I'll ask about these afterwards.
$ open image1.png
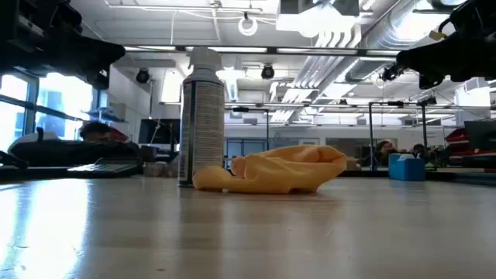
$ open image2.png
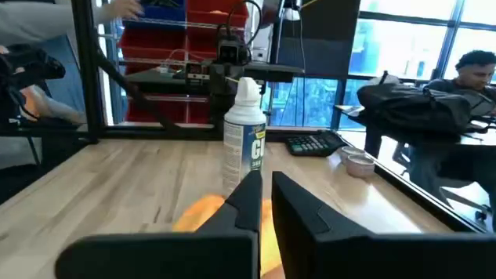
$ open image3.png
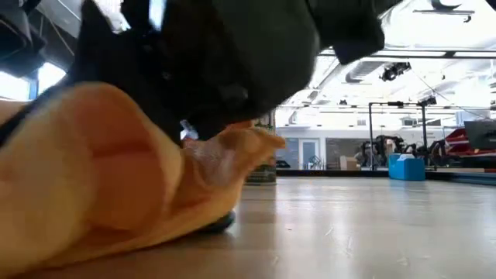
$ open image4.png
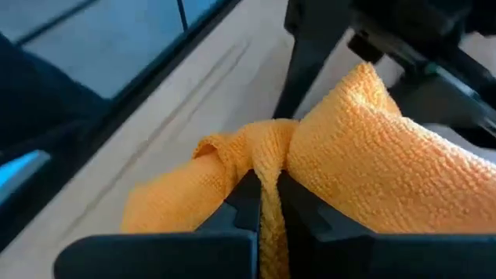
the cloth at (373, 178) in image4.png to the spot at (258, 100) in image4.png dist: 0.09 meters
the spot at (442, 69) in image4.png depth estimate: 0.10 meters
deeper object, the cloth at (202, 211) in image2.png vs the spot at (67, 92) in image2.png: The spot at (67, 92) in image2.png
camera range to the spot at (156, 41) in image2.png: 2.52 meters
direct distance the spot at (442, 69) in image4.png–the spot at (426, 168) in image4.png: 0.05 meters
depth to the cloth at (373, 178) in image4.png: 0.09 meters
